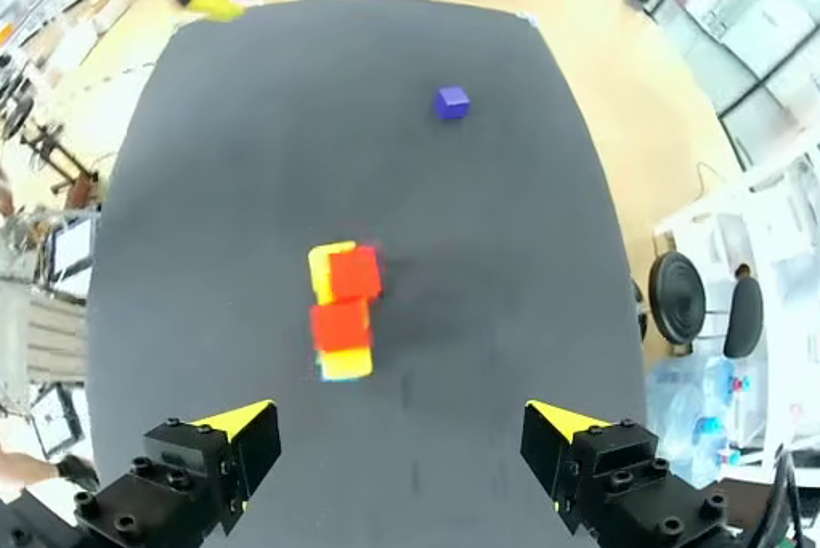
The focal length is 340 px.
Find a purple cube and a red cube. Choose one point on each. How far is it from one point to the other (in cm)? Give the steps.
Purple cube: at (451, 102), depth ≈ 35.3 cm
Red cube: at (355, 267), depth ≈ 20.5 cm
Gap in the image plane ≈ 22.0 cm
Depth gap = 35.3 - 20.5 = 14.8 cm
Distance = √(gap in the image plane² + depth gap²) = √(22.0² + 14.8²) = 26.5 cm
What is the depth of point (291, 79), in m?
0.36
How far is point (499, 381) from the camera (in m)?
0.32
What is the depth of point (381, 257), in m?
0.33
